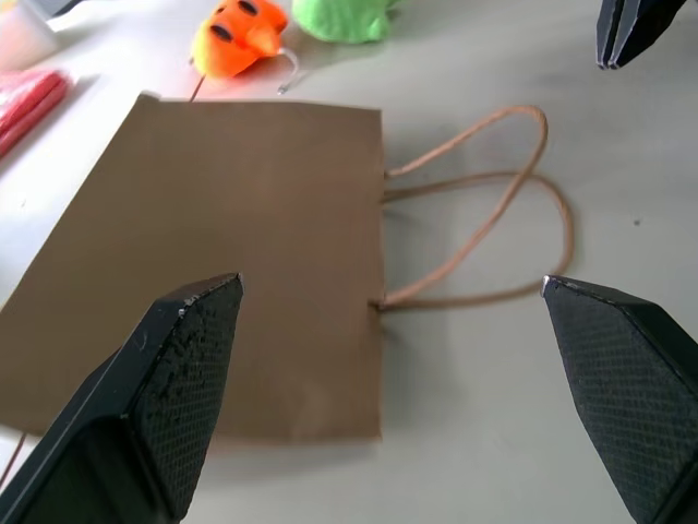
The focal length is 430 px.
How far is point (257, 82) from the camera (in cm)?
36.9
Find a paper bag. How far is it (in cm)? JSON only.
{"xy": [263, 190], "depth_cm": 21.7}
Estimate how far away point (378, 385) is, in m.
0.173
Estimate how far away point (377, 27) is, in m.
0.337
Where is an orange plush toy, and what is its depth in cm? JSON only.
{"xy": [241, 33], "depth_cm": 34.8}
